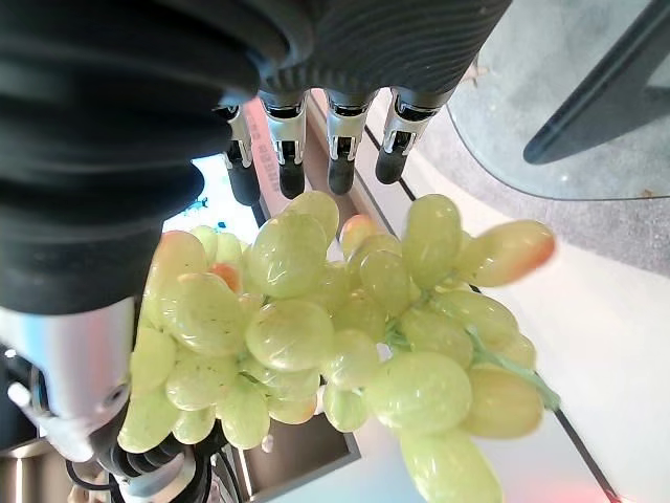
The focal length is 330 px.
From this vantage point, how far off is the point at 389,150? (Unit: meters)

I'd estimate 0.157 meters.

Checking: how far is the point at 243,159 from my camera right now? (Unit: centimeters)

Approximately 17.0 centimeters.

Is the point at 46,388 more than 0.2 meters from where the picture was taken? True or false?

False

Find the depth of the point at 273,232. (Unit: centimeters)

It's 10.4 centimeters away.

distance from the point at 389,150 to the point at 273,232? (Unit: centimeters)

I'd say 8.4 centimeters.

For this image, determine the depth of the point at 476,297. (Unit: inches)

Estimated at 4.6 inches.

